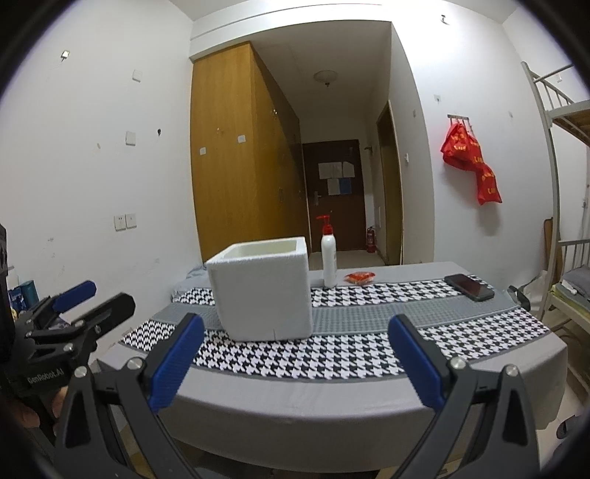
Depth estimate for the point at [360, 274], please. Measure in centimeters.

64.3 cm

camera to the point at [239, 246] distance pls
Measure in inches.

20.5 in

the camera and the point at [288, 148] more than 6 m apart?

no

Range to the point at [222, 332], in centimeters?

43.9 cm

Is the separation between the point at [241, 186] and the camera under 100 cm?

no

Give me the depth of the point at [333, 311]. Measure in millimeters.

497 mm

